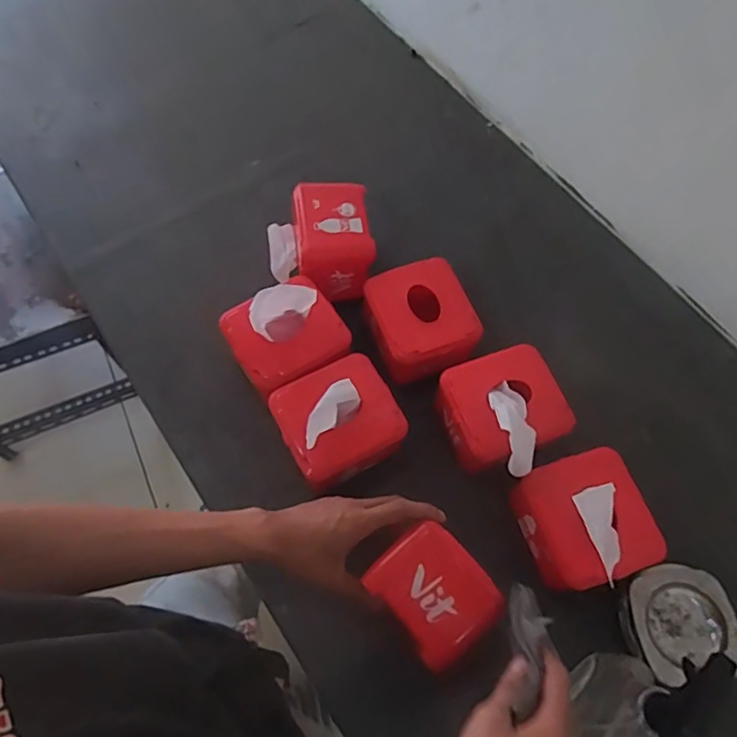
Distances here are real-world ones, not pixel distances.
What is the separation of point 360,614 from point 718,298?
24.31 inches

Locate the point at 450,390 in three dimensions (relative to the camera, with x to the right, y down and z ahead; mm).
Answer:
(92, 25, 644)

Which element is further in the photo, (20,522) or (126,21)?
(126,21)

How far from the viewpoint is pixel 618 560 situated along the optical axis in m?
0.561

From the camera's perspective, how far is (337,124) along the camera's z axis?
0.871 meters

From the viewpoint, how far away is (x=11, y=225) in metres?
1.244

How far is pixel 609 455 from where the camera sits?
24.73 inches

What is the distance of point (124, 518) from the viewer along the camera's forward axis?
46.1 centimetres

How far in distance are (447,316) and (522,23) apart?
50.3 centimetres

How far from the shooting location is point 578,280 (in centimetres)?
80.7

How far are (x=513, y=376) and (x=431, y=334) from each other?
0.106 meters

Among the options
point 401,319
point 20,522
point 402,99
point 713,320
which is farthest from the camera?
point 402,99

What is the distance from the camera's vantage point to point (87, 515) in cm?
44.3

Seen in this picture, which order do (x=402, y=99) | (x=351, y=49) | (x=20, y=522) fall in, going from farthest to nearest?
(x=351, y=49)
(x=402, y=99)
(x=20, y=522)

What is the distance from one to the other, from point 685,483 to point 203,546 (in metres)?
0.538

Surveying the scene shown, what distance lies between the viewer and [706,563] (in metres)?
0.630

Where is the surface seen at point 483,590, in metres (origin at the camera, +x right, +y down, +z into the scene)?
(0.105, 0.204, 0.530)

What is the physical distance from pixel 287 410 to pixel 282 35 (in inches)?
30.52

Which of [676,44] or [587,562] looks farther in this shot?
[676,44]

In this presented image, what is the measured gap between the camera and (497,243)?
0.852 m

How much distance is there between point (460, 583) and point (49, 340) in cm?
98.0

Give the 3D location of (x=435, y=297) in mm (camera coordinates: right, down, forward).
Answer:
(81, -86, 695)

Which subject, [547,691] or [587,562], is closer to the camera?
[547,691]
